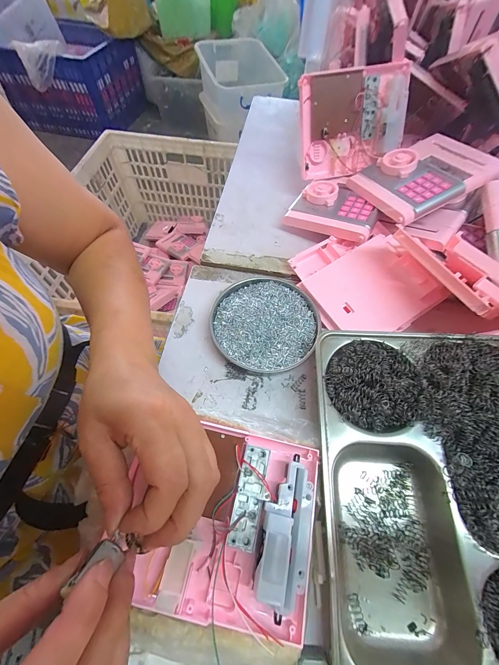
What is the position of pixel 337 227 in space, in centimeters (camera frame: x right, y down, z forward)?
(12.7, -15.2, 38.7)

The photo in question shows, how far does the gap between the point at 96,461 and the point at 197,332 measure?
0.672 feet

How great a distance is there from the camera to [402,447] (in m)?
0.255

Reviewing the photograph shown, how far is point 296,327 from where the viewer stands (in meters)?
0.343

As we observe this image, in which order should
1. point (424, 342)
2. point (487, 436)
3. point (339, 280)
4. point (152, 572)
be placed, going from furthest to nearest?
1. point (339, 280)
2. point (424, 342)
3. point (487, 436)
4. point (152, 572)

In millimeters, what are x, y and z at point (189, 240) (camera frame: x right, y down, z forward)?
(-265, -414, 1213)

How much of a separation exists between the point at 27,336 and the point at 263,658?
279mm

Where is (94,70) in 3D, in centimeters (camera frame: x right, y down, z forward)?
(-92.8, -157.9, 163.0)

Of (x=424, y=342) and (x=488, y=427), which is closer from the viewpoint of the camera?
(x=488, y=427)

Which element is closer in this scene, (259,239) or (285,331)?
(285,331)

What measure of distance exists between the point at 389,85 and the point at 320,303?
0.356 metres

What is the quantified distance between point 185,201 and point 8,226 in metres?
1.214

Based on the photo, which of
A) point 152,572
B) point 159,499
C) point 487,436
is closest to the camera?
point 159,499

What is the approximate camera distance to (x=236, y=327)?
339 millimetres

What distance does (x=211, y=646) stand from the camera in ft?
0.616

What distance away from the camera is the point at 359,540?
0.248 m

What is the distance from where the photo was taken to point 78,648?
11.2 centimetres

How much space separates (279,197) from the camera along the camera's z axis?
493mm

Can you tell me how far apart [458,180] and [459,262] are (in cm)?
15.9

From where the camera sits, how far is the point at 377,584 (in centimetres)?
23.4

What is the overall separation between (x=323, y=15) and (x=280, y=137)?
251 millimetres

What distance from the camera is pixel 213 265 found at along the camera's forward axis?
0.408m

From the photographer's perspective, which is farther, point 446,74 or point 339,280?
point 446,74
